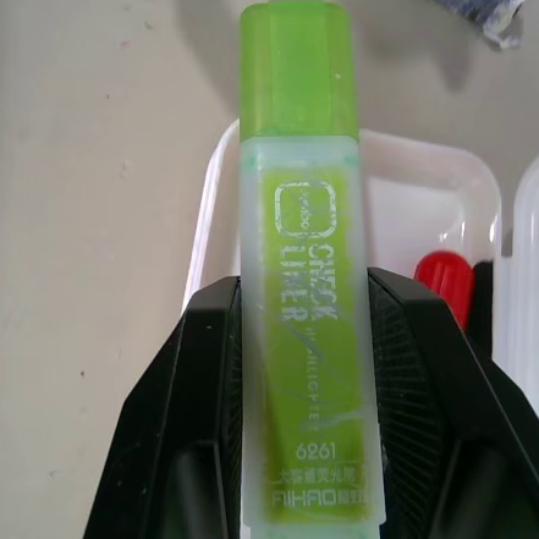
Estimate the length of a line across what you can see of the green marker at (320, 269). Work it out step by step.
Real span ≈ 2.3 cm
Endpoints: (242, 270), (366, 269)
Apparent span = sqrt((366 - 242)^2 + (270 - 269)^2) = 124 px
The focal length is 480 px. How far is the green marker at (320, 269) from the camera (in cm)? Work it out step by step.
Depth = focal length * real span / apparent span = 480 * 2.3 / 124 = 8.9 cm
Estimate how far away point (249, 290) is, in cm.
8.9
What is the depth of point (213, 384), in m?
0.06
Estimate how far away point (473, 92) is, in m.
0.17
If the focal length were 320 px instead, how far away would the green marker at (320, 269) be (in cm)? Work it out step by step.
Depth = focal length * real span / apparent span = 320 * 2.3 / 124 = 5.9 cm
